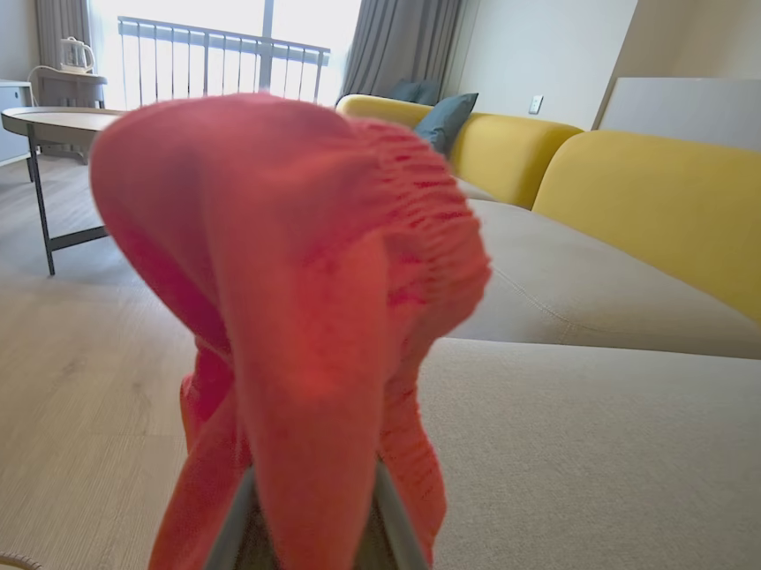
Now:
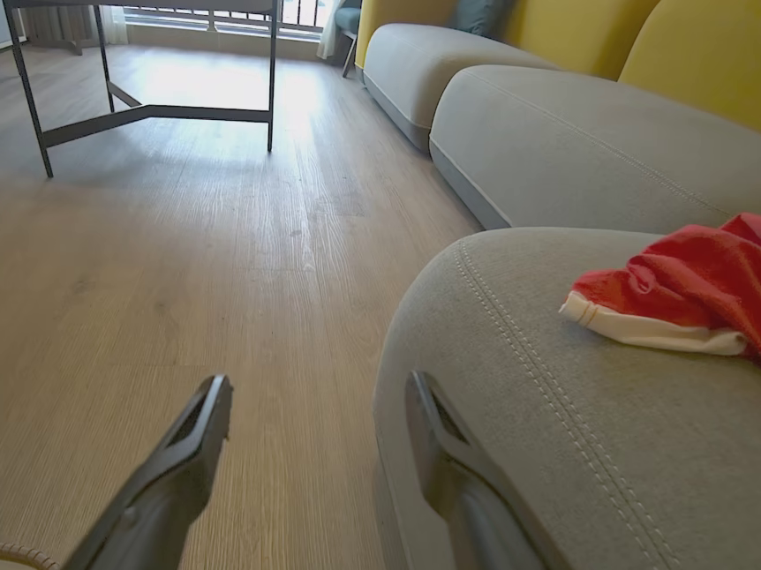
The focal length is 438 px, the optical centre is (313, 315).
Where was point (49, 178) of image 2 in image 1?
[51, 275]
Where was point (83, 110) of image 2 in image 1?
[86, 216]
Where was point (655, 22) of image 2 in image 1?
[556, 165]
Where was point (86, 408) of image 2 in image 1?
[67, 469]
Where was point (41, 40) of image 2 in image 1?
[52, 150]
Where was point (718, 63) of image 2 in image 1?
[600, 200]
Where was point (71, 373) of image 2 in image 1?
[56, 440]
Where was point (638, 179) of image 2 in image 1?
[507, 296]
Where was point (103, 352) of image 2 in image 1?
[85, 424]
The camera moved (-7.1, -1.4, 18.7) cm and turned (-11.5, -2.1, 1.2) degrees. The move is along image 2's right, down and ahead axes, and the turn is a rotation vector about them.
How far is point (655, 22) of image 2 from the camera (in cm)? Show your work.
In image 1: (556, 165)
Lens distortion: too large to triangulate
Depth by eye ≈ 126.5 cm
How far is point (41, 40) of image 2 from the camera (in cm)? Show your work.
In image 1: (52, 150)
Lens distortion: too large to triangulate
Depth by eye ≈ 267.6 cm
